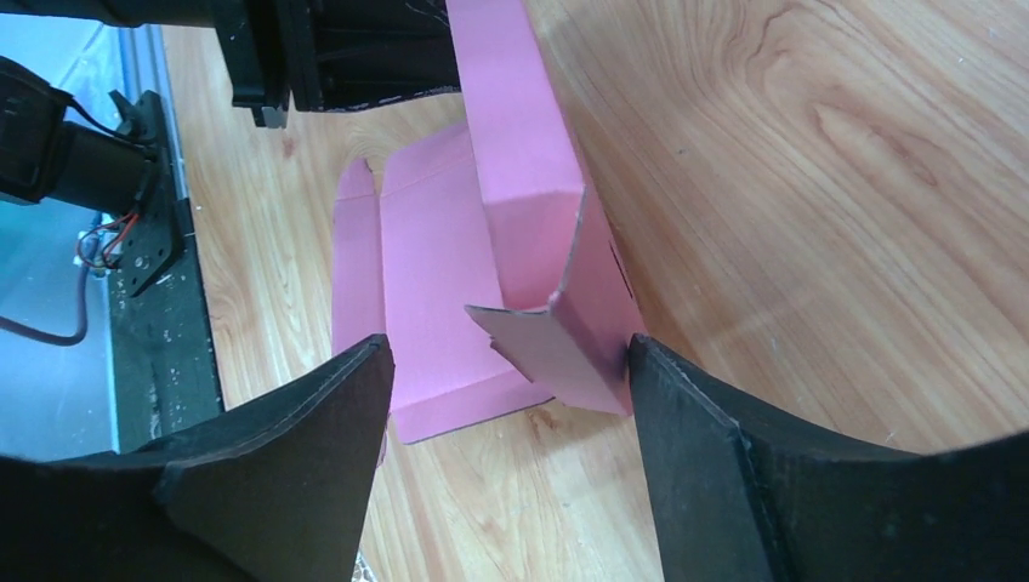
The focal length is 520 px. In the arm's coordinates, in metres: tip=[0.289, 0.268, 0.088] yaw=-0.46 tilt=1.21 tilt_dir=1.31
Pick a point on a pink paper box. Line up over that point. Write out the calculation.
Pink paper box: pixel (477, 267)
Where the gripper would land: (585, 377)
Error right in the picture ≈ -0.042 m
Error up in the picture ≈ 0.049 m
Picture right, in the arm's axes = (cos(yaw), sin(yaw)) = (cos(-0.46), sin(-0.46)) = (0.896, -0.444)
Picture up, in the arm's axes = (-sin(yaw), cos(yaw)) = (0.444, 0.896)
Move = error right × picture right + error up × picture up = -0.042 × (0.896, -0.444) + 0.049 × (0.444, 0.896) = (-0.016, 0.063) m
Target = tip + move = (0.289, 0.268) + (-0.016, 0.063) = (0.273, 0.331) m
Distance to move = √((-0.016)² + 0.063²) = 0.065 m
Lined up before the move (within 0.02 m)? 0.065 ≥ 0.02, so no
